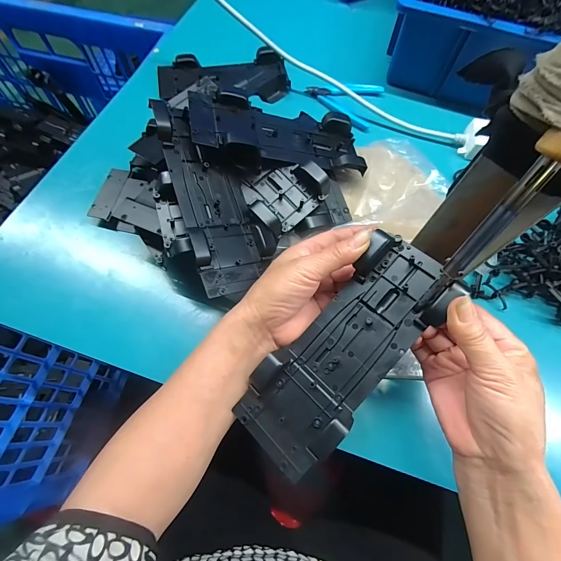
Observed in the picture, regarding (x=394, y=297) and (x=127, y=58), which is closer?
(x=394, y=297)

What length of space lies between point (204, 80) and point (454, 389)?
39.2 cm

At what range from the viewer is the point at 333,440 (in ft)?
0.716

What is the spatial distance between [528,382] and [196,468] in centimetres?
24.0

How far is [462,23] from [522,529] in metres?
0.525

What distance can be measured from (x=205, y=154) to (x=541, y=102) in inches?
10.21

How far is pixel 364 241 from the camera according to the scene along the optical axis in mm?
237

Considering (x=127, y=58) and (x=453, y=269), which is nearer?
(x=453, y=269)

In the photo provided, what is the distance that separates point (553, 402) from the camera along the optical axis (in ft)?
1.005

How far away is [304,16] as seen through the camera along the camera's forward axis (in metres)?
0.587

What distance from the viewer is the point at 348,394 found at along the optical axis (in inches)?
9.31

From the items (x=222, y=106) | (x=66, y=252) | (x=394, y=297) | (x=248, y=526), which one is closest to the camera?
(x=394, y=297)

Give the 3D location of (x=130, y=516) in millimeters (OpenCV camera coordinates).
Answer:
(-102, 160, 210)

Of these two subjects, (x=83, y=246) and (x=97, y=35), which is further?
(x=97, y=35)

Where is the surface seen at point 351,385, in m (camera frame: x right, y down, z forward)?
(0.055, 0.081, 0.238)

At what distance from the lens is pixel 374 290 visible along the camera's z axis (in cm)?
25.0

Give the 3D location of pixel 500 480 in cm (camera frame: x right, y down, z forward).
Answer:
(14.3, 13.1, 20.2)

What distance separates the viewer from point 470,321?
20.4 centimetres

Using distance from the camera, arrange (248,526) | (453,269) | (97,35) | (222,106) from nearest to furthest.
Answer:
(453,269)
(222,106)
(248,526)
(97,35)

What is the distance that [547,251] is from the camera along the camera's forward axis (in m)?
0.335

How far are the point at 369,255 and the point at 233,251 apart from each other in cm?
11.8

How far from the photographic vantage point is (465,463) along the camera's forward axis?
22.0 cm

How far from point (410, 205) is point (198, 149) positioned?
232 millimetres
